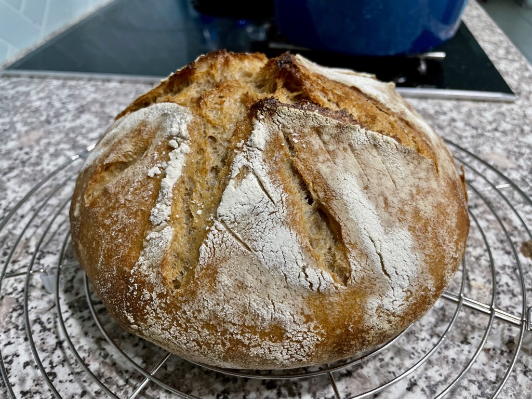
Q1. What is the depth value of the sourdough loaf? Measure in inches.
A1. 10.7 inches.

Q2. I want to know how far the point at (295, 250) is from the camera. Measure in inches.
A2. 10.6 inches.

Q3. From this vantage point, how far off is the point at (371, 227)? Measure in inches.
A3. 10.9 inches.

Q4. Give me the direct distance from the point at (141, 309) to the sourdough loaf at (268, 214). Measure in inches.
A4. 3.3 inches.

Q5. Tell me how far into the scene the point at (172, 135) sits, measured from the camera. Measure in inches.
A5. 11.7 inches.

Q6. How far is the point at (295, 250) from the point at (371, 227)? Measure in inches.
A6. 1.7 inches.

